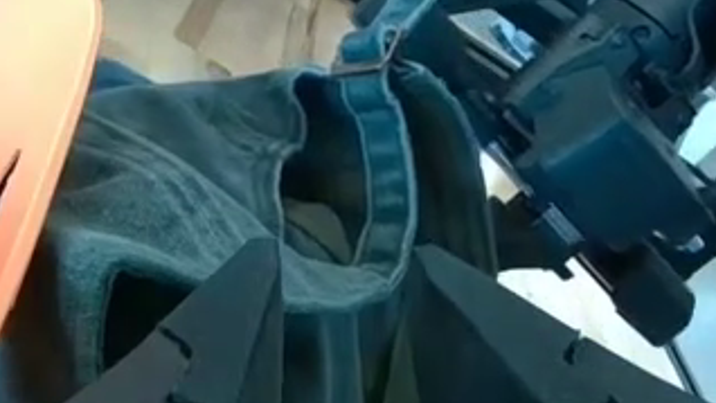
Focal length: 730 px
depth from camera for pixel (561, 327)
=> 8.1 cm
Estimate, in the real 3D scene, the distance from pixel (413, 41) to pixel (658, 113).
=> 9.9 cm
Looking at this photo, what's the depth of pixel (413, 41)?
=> 26.9 cm
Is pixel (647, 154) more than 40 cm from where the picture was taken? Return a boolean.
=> false
